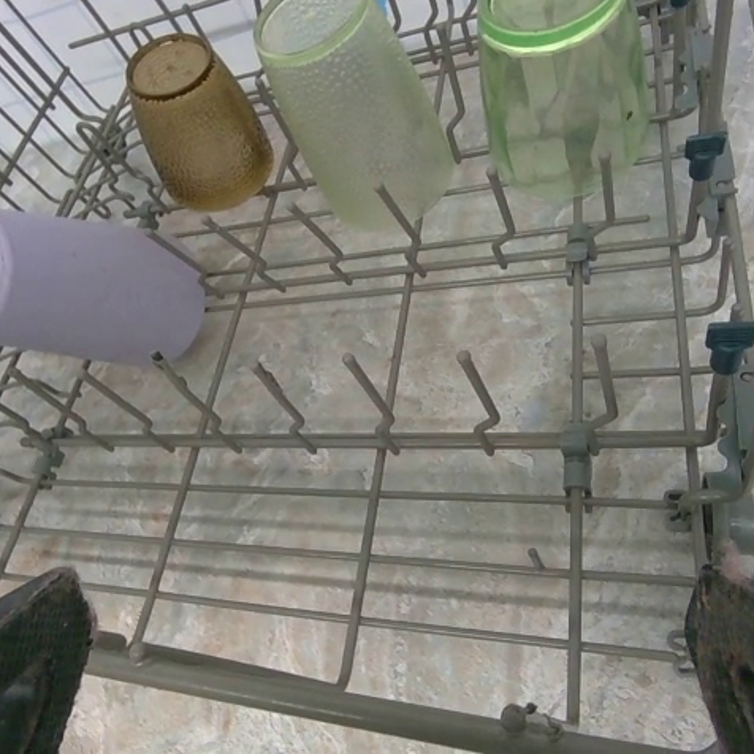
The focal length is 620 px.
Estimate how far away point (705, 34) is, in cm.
28.7
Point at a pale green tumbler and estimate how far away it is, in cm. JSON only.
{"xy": [563, 64], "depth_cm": 25.7}
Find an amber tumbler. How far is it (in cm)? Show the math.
Pixel: (200, 129)
Edge pixels: (146, 147), (246, 97)
Apparent size = √((246 − 146)² + (147 − 97)²) = 112 px
Actual size ≈ 6.3 cm
Depth = focal length × actual size ÷ apparent size = 620 × 6.3 ÷ 112 = 34.9 cm
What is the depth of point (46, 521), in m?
0.391
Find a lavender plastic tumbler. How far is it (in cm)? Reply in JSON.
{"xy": [13, 279], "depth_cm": 27.1}
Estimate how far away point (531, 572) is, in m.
0.273
